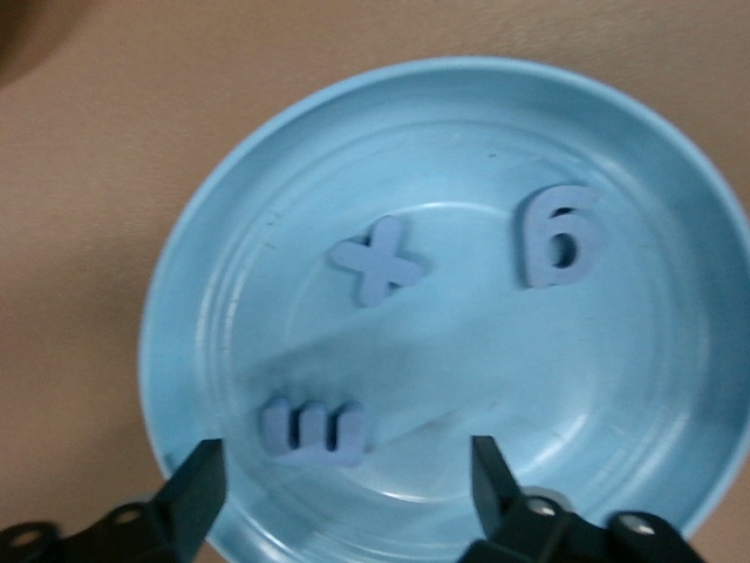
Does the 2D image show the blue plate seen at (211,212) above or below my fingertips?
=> above
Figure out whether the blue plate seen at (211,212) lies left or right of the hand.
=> left
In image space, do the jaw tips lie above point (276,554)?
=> yes
